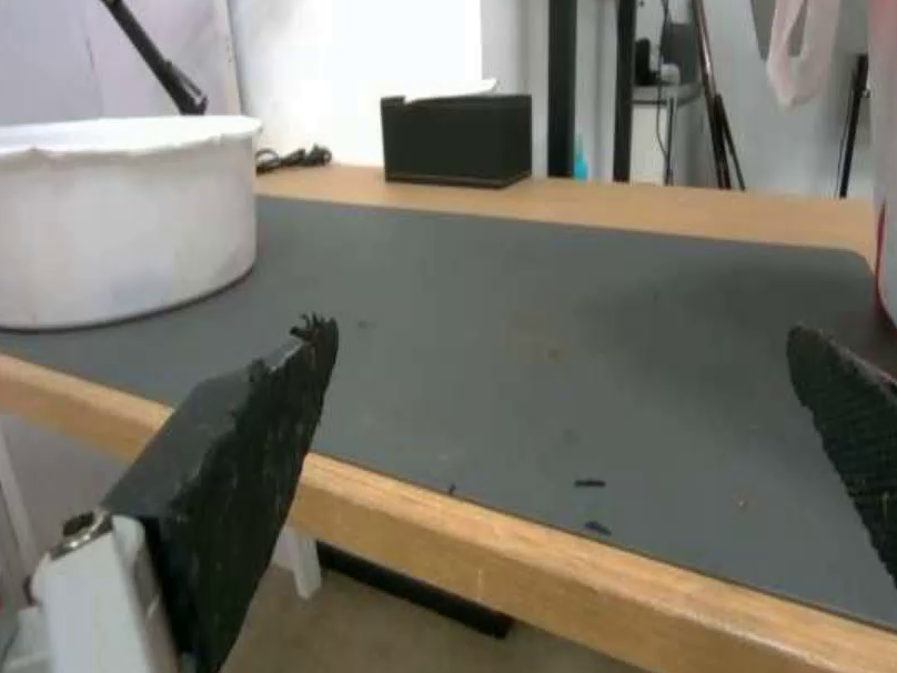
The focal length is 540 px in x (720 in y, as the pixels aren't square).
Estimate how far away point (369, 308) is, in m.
0.425
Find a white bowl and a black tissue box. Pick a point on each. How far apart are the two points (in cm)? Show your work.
White bowl: at (120, 217), depth ≈ 35.6 cm
Black tissue box: at (472, 141), depth ≈ 77.1 cm
Offset in the image plane ≈ 24.9 cm
Depth offset = 77.1 − 35.6 = 41.5 cm
Total distance = √(offset in the image plane² + depth offset²) = √(24.9² + 41.5²) = 48.4 cm
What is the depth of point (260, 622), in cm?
129.2
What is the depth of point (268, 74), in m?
1.037
